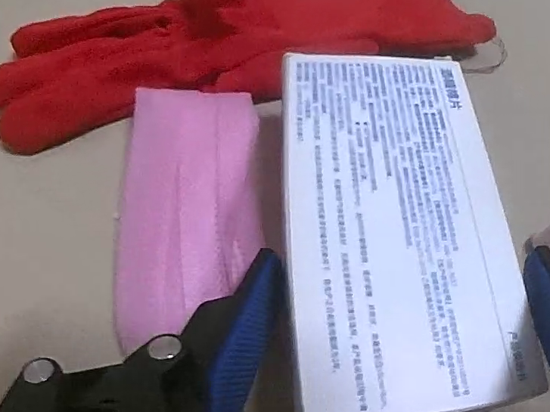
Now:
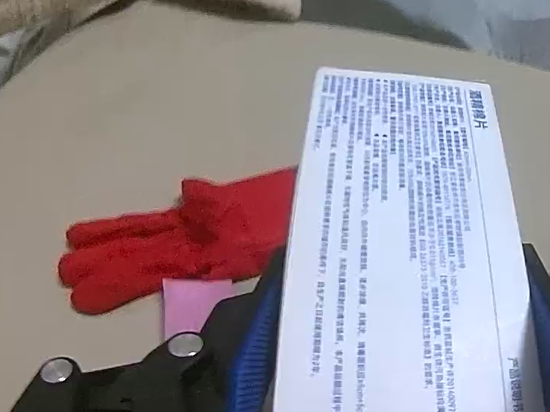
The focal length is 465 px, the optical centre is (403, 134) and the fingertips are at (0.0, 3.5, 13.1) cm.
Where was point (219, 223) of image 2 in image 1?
[237, 15]
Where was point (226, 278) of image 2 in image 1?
[238, 92]
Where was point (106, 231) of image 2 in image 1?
[68, 31]
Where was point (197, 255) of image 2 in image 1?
[199, 55]
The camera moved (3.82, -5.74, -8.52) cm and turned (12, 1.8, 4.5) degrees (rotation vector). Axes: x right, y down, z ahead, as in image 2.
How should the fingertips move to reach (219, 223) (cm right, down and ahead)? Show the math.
Same point in image 1: (237, 15)
Lens distortion: too large to triangulate
Estimated depth ≈ 25.2 cm
Right of the camera ≈ -10.7 cm
Down from the camera ≈ 5.2 cm
Offset = (right, down, depth) - fingertips = (-10.7, 5.2, 25.2) - (0.0, 3.5, 13.1) = (-10.7, 1.7, 12.1) cm
Between the fingers? no
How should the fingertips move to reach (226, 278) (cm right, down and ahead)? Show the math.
Same point in image 1: (238, 92)
Lens distortion: too large to triangulate
Estimated depth ≈ 23.2 cm
Right of the camera ≈ -9.7 cm
Down from the camera ≈ 7.9 cm
Offset = (right, down, depth) - fingertips = (-9.7, 7.9, 23.2) - (0.0, 3.5, 13.1) = (-9.7, 4.4, 10.1) cm
Between the fingers? no
